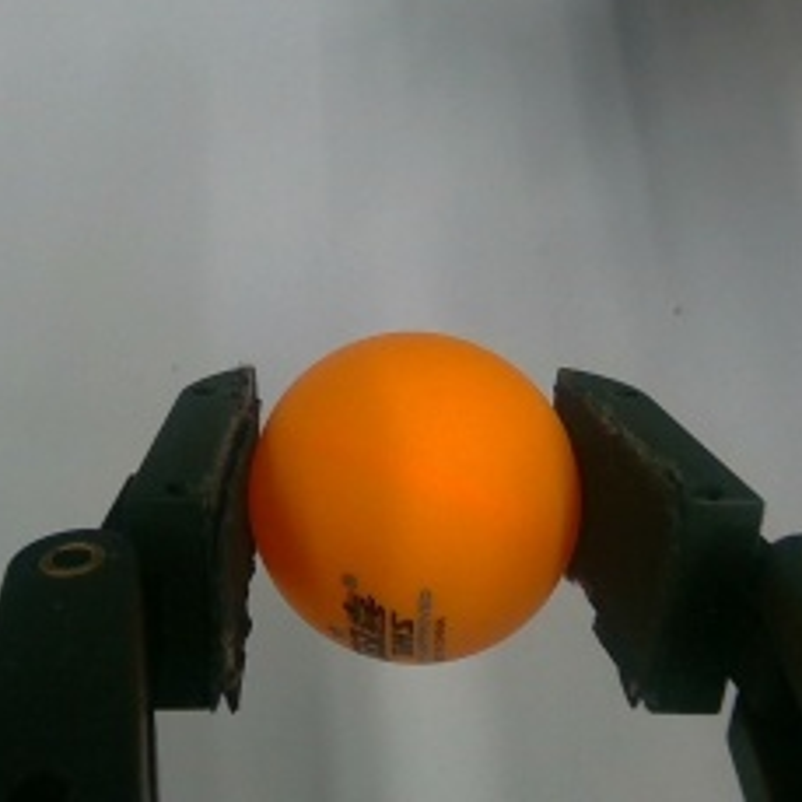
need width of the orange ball The orange ball: about 1.3 inches.
